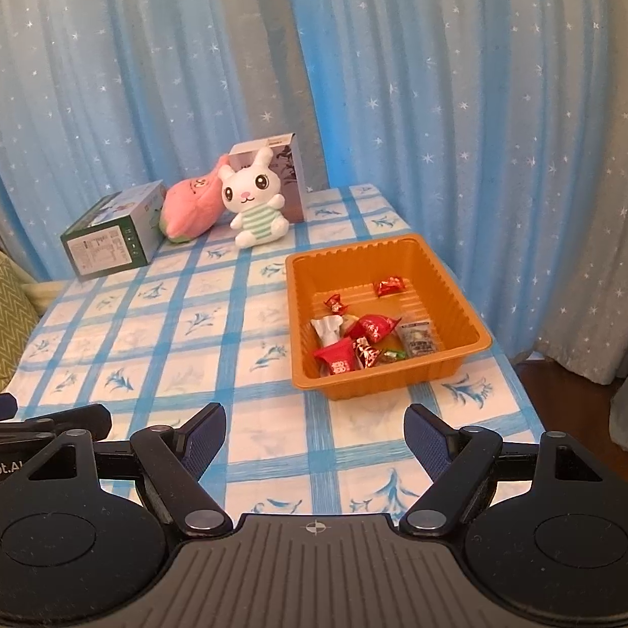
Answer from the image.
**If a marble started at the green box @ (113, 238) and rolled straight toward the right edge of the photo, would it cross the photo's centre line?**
yes

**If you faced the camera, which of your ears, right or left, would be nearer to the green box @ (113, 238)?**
right

